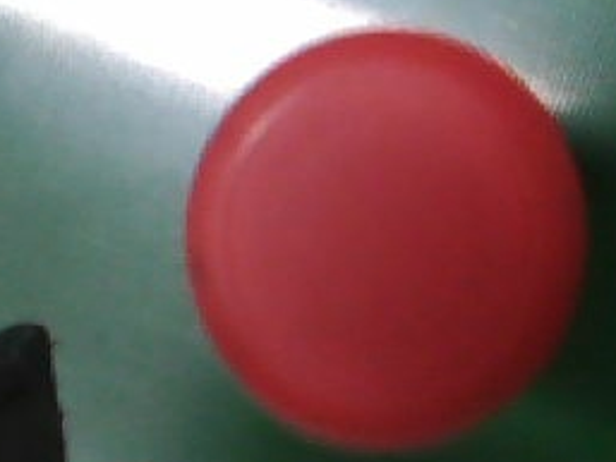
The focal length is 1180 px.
<question>Width of the round red-capped push button please.
A) 0.039 m B) 0.009 m C) 0.081 m D) 0.019 m</question>
<answer>A)</answer>
<question>I want to know how far the round red-capped push button is from the camera.
A) 0.201 m B) 0.113 m</question>
<answer>B)</answer>
